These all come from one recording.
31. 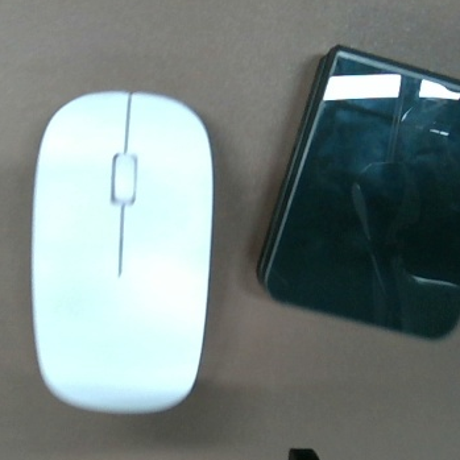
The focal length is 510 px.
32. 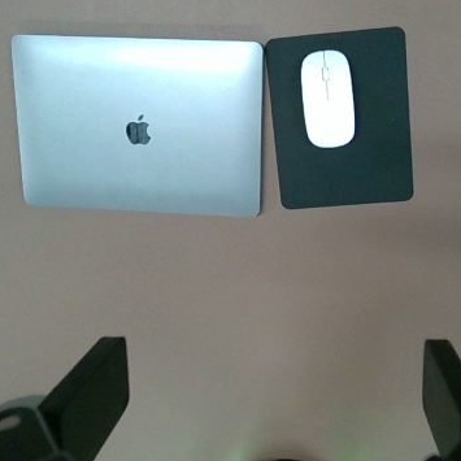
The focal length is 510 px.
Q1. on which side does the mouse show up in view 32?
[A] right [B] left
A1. A

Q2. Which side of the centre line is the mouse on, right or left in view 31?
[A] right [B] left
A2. B

